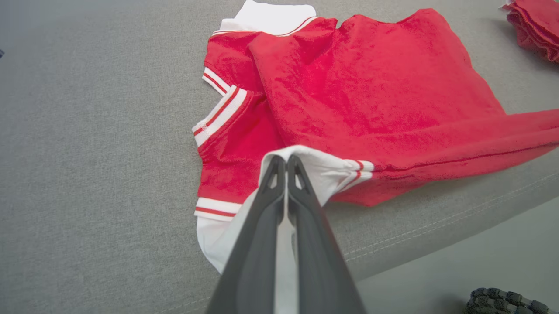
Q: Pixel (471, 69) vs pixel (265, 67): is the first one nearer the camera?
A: No.
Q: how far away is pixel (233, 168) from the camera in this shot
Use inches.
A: Roughly 8.4 in.
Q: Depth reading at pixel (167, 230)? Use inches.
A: Roughly 7.7 in.
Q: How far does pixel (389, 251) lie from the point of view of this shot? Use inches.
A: Roughly 8.7 in.
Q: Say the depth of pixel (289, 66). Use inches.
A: Roughly 9.3 in.
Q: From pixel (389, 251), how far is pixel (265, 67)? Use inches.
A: Roughly 9.2 in.
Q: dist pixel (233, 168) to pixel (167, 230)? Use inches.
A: Roughly 3.3 in.
